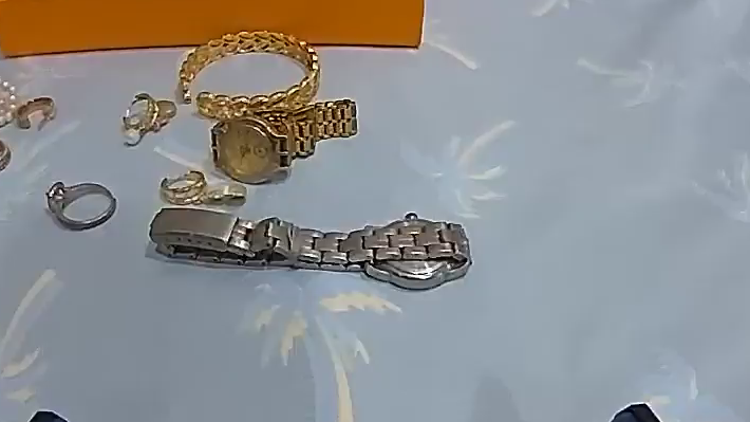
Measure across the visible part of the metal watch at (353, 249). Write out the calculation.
Real span ≈ 9.2 cm
Edges: (153, 244), (469, 252)
Span in pixels = √((469 − 153)² + (252 − 244)²) = 316 px
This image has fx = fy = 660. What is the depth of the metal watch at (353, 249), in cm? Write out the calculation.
Distance from the camera = focal length × real span / span in pixels = 660 × 9.2 / 316 = 19.2 cm
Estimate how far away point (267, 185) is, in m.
0.212
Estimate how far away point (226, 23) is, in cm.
27.2
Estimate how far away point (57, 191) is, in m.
0.206
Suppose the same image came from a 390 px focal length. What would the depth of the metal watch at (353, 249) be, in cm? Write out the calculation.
Distance from the camera = focal length × real span / span in pixels = 390 × 9.2 / 316 = 11.4 cm
